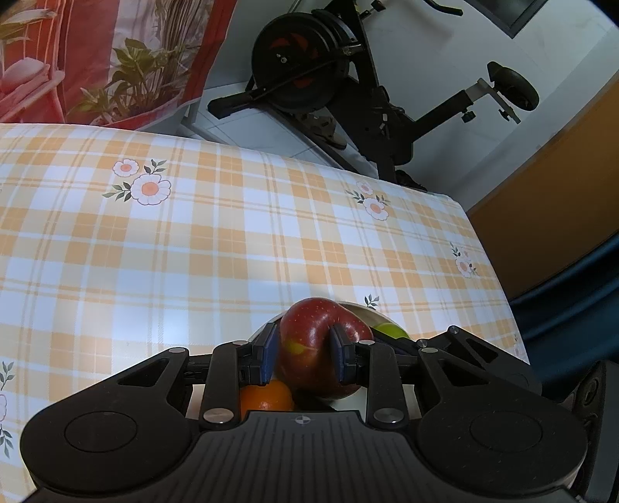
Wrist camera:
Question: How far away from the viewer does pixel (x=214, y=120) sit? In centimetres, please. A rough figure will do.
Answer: Roughly 107 centimetres.

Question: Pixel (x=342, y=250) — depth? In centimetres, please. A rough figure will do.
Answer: Depth: 29 centimetres.

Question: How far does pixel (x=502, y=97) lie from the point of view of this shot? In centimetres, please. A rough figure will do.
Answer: 70 centimetres.

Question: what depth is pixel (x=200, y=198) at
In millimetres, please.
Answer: It's roughly 250 millimetres from the lens.

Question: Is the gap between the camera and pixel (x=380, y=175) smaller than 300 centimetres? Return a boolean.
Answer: True

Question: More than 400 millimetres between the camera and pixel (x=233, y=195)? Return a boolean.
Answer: False

